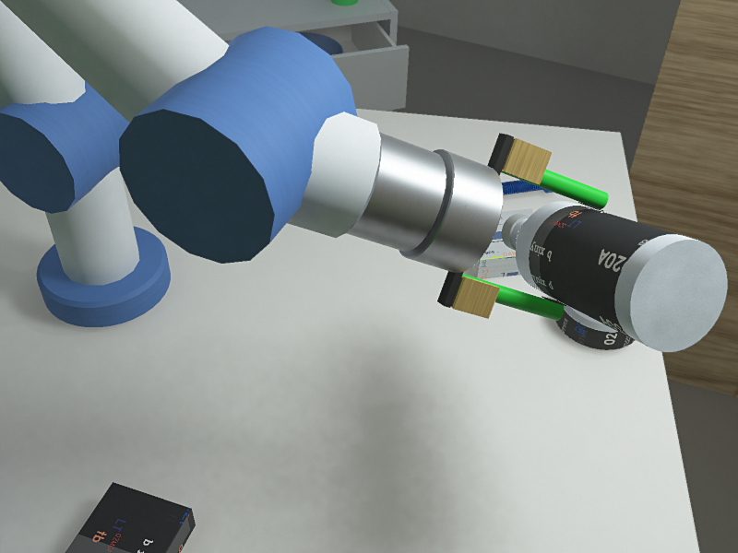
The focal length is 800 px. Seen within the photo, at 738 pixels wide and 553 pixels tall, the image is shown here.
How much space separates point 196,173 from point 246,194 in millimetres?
30

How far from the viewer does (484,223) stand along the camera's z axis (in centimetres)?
48.6

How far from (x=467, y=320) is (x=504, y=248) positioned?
0.095 meters

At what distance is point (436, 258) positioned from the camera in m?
0.497

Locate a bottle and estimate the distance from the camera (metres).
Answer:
(621,272), 0.473 metres

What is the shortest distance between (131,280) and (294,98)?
412 millimetres

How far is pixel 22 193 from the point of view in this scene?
694 mm

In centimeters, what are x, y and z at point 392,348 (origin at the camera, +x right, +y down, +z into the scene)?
(2.3, 7.0, 77.0)

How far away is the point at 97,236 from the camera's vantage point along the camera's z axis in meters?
0.738

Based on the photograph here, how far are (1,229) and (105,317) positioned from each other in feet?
0.711

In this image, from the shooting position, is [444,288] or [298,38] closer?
[298,38]

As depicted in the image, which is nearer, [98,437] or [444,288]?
[444,288]

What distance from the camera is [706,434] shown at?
71.81 inches

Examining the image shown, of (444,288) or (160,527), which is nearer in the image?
(444,288)

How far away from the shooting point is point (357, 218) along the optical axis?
46.3 centimetres

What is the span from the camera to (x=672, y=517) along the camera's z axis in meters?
0.642

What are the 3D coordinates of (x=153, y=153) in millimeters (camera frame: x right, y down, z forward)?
(-114, -65, 421)

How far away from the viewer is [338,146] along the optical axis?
17.57 inches
